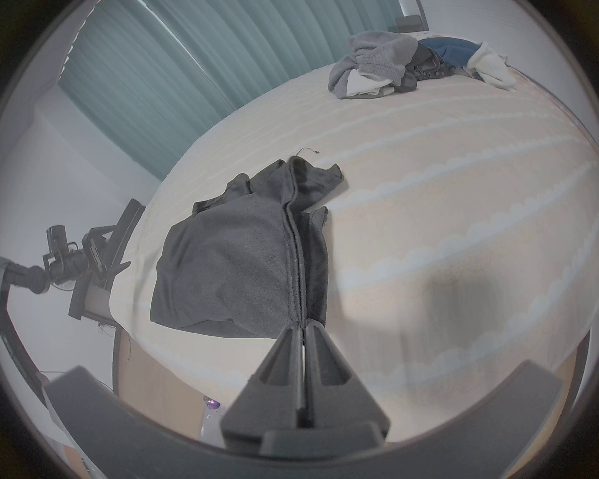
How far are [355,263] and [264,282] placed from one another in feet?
0.250

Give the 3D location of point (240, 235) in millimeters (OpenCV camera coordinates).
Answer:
(-62, -4, 164)

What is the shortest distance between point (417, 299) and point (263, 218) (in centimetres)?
14.9

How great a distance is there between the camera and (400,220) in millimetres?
123

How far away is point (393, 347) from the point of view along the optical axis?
0.084 metres

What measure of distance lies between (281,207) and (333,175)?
0.213 ft

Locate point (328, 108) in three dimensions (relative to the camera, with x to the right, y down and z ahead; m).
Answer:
(0.062, -0.276, 0.282)

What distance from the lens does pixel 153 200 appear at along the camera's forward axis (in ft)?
2.388

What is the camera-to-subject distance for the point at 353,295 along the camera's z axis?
0.113 m

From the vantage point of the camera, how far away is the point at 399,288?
0.330 feet

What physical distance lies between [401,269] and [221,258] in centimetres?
16.8

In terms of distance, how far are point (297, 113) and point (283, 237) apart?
14.59 inches

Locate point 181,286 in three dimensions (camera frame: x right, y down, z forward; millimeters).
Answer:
(-156, 62, 181)

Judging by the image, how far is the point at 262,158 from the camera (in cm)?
28.3

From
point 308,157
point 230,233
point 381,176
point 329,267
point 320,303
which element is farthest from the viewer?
point 308,157

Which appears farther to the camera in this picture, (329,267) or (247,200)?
(247,200)

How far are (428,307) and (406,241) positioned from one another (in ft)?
0.169

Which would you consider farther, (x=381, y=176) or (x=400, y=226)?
(x=381, y=176)

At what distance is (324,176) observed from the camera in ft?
0.522

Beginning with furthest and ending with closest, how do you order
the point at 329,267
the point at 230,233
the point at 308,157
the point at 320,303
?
the point at 308,157 → the point at 230,233 → the point at 329,267 → the point at 320,303

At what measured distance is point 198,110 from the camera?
1.169 m

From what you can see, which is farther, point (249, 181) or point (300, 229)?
point (249, 181)

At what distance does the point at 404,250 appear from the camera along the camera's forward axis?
11.1 cm
